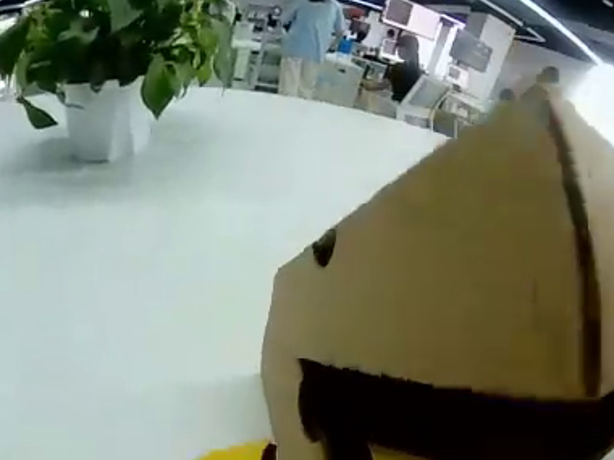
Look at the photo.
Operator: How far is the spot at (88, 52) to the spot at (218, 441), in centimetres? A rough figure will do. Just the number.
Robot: 42
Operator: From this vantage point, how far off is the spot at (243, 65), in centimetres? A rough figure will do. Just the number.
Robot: 288
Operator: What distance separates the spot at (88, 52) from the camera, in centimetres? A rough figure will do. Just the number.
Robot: 30
